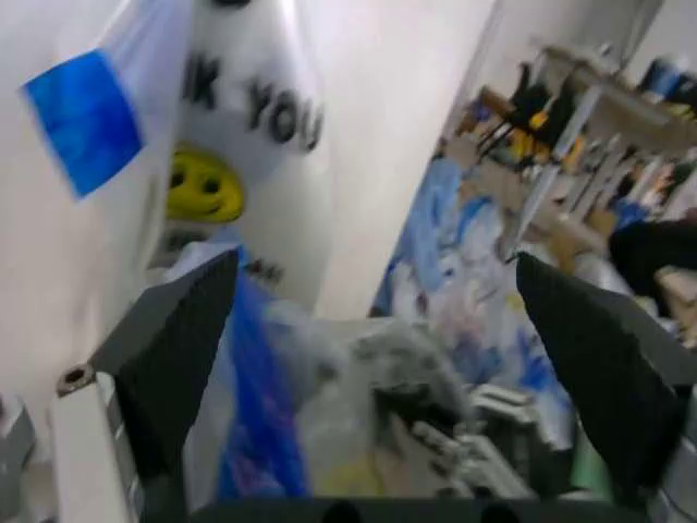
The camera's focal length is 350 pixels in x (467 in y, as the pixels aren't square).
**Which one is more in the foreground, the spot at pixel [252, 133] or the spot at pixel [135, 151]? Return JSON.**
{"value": "spot at pixel [135, 151]"}

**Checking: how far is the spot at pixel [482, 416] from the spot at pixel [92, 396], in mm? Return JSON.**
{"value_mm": 258}

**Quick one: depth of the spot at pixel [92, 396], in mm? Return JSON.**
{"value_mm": 67}

